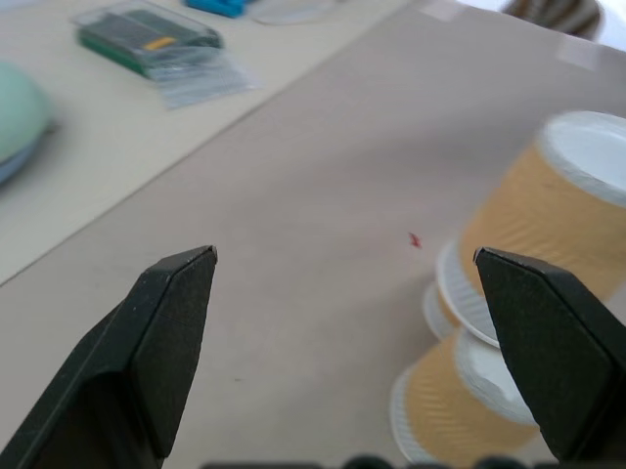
Operator: If I'm looking through this camera, how far away is the spot at pixel (x=609, y=239)?
Robot: 4.9 inches
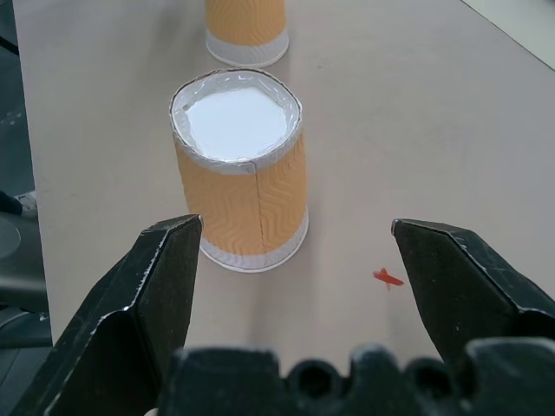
Operator: If I'm looking through this camera, how far away is the spot at pixel (x=31, y=104)?
Robot: 10.4 inches
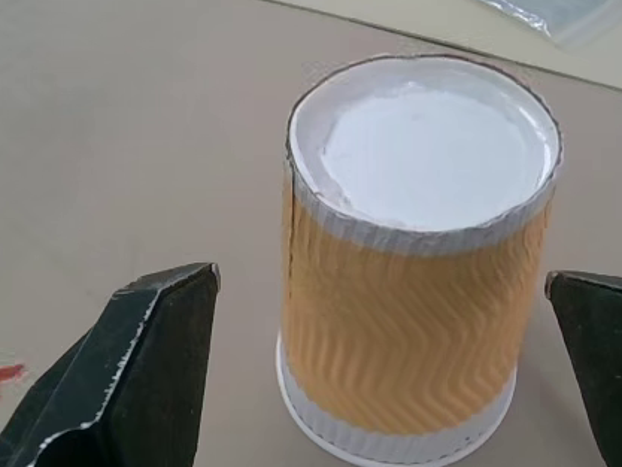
Operator: If I'm looking through this camera, how far away is the spot at pixel (x=137, y=321)?
Robot: 2.8 inches
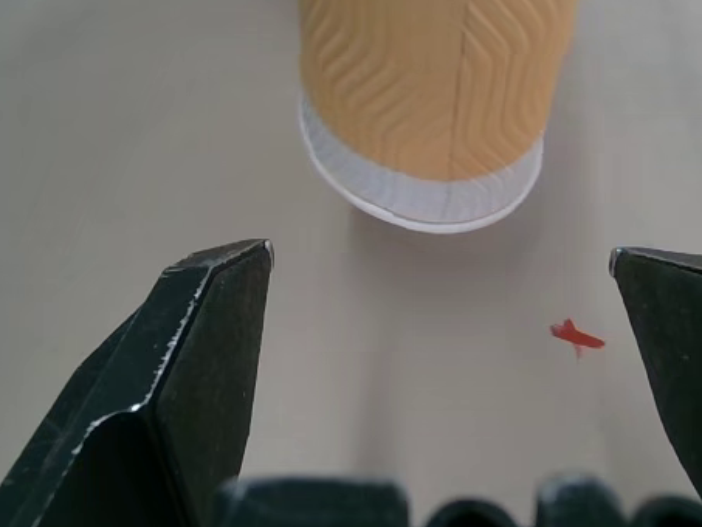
Operator: If I'm looking through this camera, how far away is the spot at pixel (x=383, y=24)?
Robot: 5.2 inches
